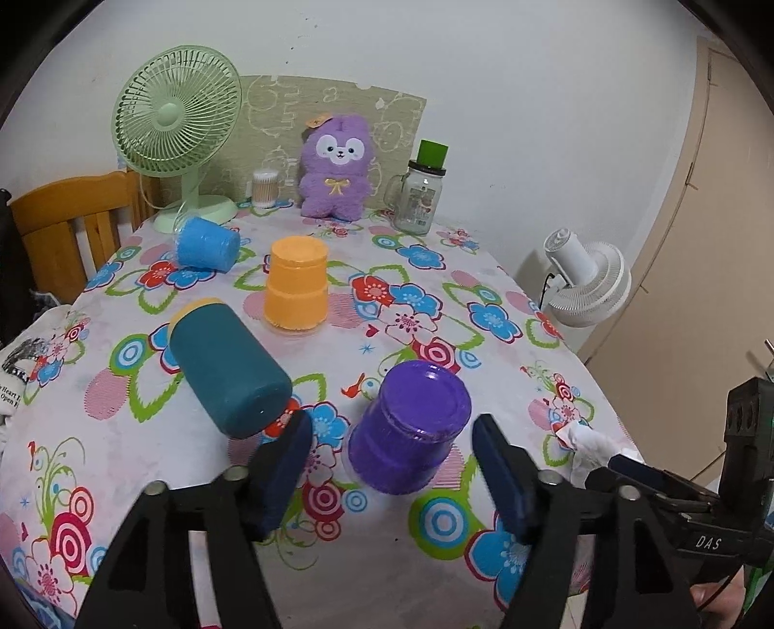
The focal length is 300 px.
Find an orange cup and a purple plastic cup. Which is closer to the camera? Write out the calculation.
Orange cup: at (296, 285), depth ≈ 25.2 cm
Purple plastic cup: at (404, 435), depth ≈ 15.0 cm
Comparison: 15.0 < 25.2
Closer: purple plastic cup
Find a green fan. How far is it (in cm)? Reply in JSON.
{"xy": [173, 134], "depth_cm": 26.1}
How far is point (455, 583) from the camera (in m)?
0.142
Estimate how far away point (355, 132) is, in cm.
47.9
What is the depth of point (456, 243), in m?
0.584
